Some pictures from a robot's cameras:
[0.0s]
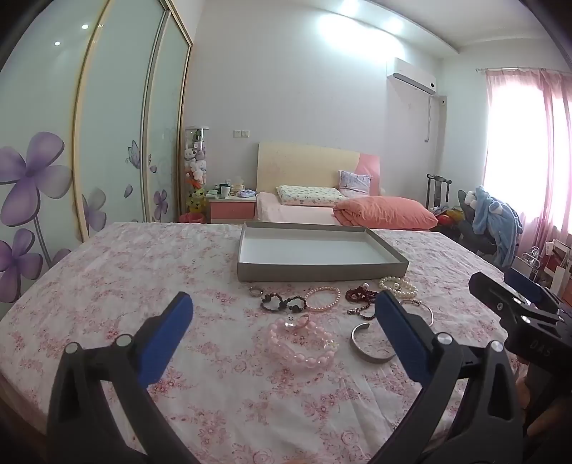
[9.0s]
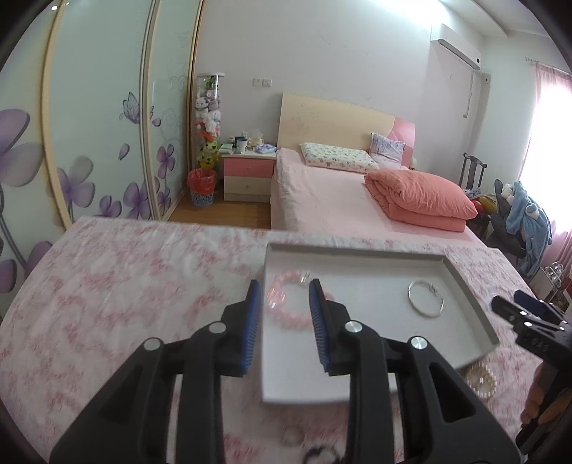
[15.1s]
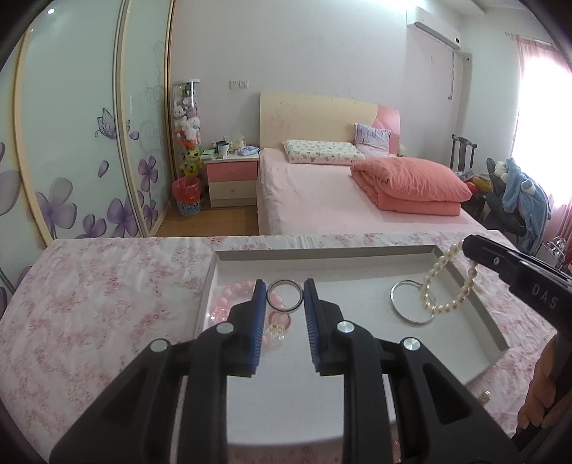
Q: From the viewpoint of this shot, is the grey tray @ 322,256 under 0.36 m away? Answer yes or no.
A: yes
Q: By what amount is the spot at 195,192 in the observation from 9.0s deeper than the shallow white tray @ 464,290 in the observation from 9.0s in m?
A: The depth of the spot at 195,192 in the observation from 9.0s exceeds that of the shallow white tray @ 464,290 in the observation from 9.0s by 1.52 m.
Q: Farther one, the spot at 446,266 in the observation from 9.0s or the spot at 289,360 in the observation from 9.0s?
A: Looking at the spot at 446,266 in the observation from 9.0s and the spot at 289,360 in the observation from 9.0s, the one further back is the spot at 446,266 in the observation from 9.0s.
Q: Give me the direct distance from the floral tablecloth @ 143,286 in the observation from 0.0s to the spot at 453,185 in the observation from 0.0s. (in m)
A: The Euclidean distance from the floral tablecloth @ 143,286 in the observation from 0.0s to the spot at 453,185 in the observation from 0.0s measures 3.41 m.
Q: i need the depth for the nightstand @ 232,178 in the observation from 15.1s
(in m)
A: The depth of the nightstand @ 232,178 in the observation from 15.1s is 1.81 m.
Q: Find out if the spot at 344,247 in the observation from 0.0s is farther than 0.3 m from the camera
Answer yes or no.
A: yes
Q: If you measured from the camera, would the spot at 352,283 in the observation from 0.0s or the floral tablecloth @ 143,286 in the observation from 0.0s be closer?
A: Of the spot at 352,283 in the observation from 0.0s and the floral tablecloth @ 143,286 in the observation from 0.0s, the lower depth value goes to the floral tablecloth @ 143,286 in the observation from 0.0s.
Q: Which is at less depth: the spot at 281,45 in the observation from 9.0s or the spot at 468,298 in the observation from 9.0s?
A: The spot at 281,45 in the observation from 9.0s and the spot at 468,298 in the observation from 9.0s differ in depth, and the closer of them is the spot at 468,298 in the observation from 9.0s.
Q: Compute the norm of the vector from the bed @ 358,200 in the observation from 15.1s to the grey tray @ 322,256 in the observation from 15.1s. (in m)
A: In the real scene, the bed @ 358,200 in the observation from 15.1s and the grey tray @ 322,256 in the observation from 15.1s are separated by 1.02 m, point to point.
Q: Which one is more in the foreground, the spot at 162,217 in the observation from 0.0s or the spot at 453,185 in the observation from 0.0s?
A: In the comparison between the spot at 162,217 in the observation from 0.0s and the spot at 453,185 in the observation from 0.0s, the closer to the camera is the spot at 162,217 in the observation from 0.0s.
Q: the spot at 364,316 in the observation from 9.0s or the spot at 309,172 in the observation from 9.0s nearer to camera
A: Between the spot at 364,316 in the observation from 9.0s and the spot at 309,172 in the observation from 9.0s, the one closer to the camera is the spot at 364,316 in the observation from 9.0s.
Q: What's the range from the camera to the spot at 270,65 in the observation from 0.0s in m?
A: The range from the camera to the spot at 270,65 in the observation from 0.0s is 1.95 m.
